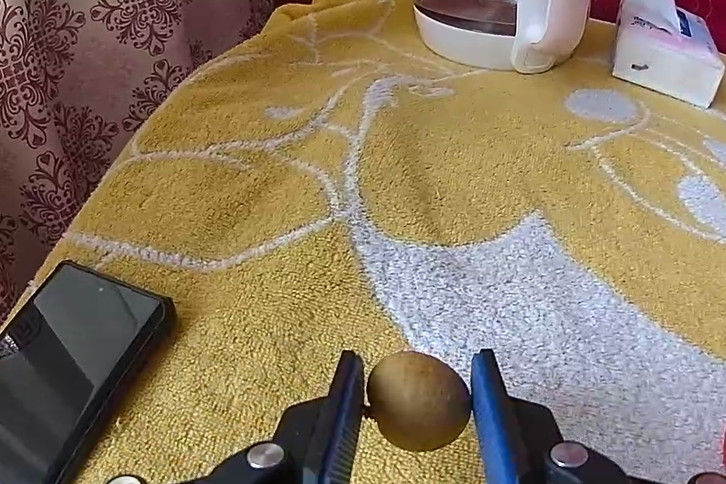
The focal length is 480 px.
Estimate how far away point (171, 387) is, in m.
0.15
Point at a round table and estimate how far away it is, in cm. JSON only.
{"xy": [282, 163], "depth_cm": 25.1}
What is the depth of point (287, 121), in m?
0.28
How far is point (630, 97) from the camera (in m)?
0.34
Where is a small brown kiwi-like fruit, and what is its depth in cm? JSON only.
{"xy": [417, 401], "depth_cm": 11.3}
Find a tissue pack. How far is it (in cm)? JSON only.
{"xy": [667, 55], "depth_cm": 32.5}
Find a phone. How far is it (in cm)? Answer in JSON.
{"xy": [31, 420], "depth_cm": 12.2}
